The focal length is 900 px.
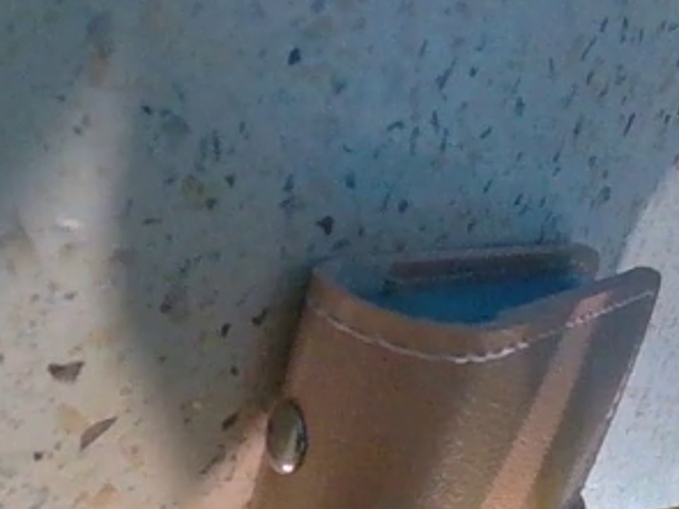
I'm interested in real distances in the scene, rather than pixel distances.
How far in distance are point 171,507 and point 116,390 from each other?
0.058ft

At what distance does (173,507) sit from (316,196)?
0.109ft

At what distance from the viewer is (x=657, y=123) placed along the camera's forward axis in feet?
0.517

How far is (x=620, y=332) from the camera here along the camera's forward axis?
0.120 m

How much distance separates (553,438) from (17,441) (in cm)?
6.9

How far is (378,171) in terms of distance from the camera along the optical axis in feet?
0.307

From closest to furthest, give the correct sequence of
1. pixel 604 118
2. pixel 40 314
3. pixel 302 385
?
1. pixel 40 314
2. pixel 302 385
3. pixel 604 118

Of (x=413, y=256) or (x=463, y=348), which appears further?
(x=413, y=256)

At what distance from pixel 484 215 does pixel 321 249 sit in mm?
34

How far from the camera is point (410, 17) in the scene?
8.9 centimetres

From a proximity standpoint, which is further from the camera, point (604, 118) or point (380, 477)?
point (604, 118)

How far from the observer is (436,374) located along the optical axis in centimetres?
7.9

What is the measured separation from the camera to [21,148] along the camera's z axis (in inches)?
2.33

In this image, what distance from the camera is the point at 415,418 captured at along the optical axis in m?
0.081

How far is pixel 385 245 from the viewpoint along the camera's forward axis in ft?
0.328

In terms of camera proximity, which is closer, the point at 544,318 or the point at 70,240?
the point at 70,240

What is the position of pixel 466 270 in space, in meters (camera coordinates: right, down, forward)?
(0.016, 0.002, 0.111)

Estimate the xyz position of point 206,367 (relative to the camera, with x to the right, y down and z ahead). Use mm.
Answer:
(-12, 10, 82)

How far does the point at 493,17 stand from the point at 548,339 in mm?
36

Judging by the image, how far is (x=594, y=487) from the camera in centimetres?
22.6

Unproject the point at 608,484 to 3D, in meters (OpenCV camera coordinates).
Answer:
(0.073, 0.062, 0.237)

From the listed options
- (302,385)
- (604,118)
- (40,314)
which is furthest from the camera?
(604,118)

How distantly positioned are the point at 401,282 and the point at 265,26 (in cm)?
3.4
